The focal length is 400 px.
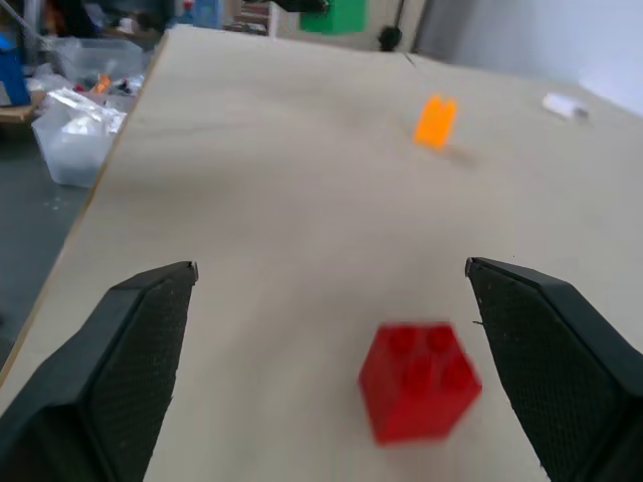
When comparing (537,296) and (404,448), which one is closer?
(537,296)

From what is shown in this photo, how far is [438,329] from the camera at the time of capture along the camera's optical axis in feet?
0.52

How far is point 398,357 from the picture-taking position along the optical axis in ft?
0.49

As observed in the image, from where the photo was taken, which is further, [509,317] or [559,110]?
[559,110]

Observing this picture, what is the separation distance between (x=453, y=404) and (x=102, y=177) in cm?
26.2

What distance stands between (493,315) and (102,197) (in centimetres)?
25.2

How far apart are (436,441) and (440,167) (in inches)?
10.70

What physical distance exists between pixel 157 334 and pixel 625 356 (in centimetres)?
8.0

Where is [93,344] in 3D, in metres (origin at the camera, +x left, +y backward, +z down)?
(0.034, -0.061, 0.017)

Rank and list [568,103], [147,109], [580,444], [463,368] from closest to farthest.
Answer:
[580,444]
[463,368]
[147,109]
[568,103]

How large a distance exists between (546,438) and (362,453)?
96mm

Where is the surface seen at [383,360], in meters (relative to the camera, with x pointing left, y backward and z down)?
(-0.026, -0.153, 0.048)

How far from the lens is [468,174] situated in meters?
0.37

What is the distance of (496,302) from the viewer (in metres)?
0.09

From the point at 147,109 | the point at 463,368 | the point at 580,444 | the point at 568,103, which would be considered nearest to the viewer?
the point at 580,444

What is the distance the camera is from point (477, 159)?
0.41 metres

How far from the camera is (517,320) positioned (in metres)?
0.08

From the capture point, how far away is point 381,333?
6.22 inches

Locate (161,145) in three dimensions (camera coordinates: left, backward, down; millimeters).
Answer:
(127, -327, -77)

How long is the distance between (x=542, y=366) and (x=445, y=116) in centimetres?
36.3

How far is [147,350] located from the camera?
7.1 centimetres

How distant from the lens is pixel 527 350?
0.08m

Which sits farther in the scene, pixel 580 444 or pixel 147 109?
pixel 147 109
